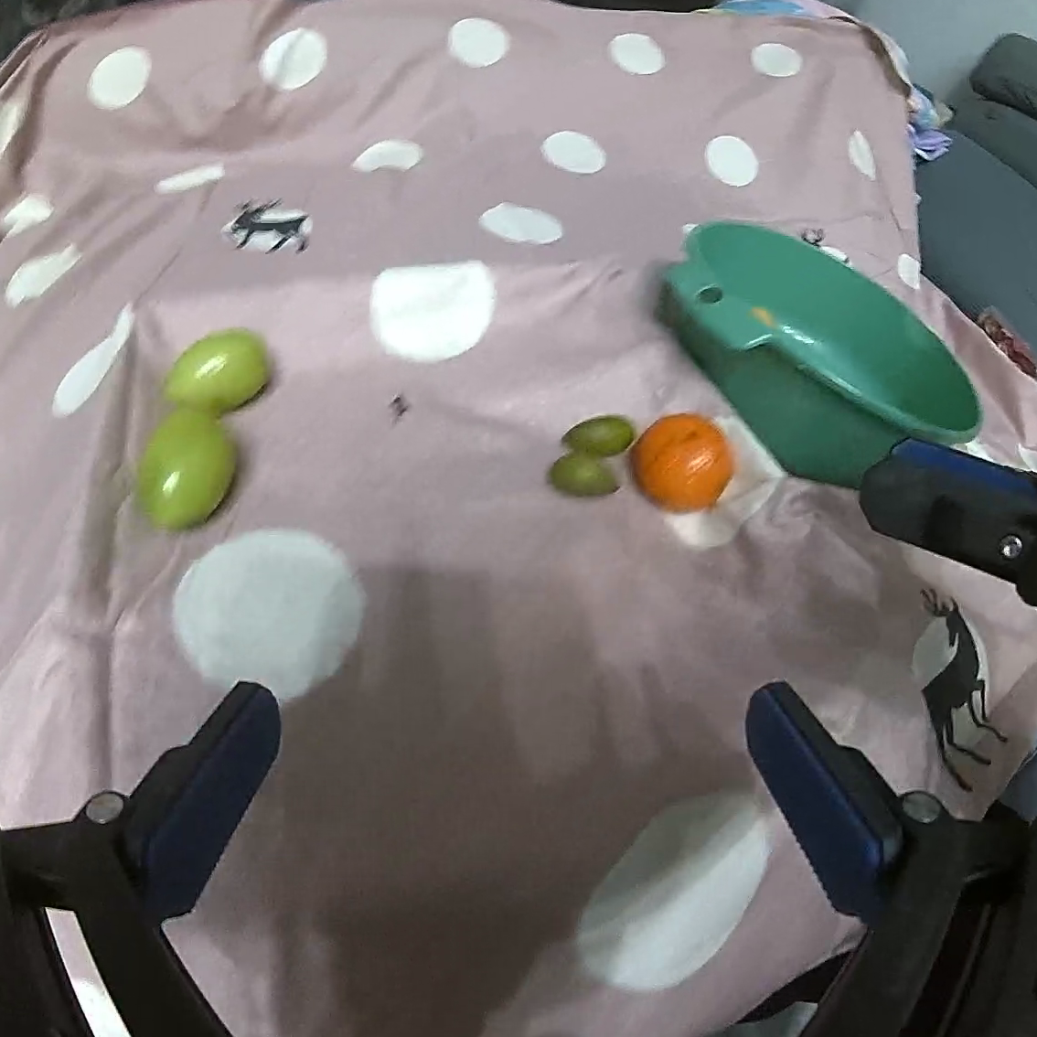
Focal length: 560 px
1. How far off is the orange fruit from whoever took this picture?
1) 44.5cm
2) 22.6cm
2) 22.6cm
2. how far is the green bowl at (748, 320) from the orange fruit at (682, 465) in real life
1) 3.9cm
2) 14.3cm
3) 2.1cm
4) 7.5cm
4) 7.5cm
3. Edge to edge, how wide is the orange fruit?
1) 4.2cm
2) 2.6cm
3) 10.9cm
4) 6.8cm
1) 4.2cm
4. what depth is the green bowl at
1) 22.4cm
2) 13.6cm
3) 36.9cm
4) 8.2cm
1) 22.4cm
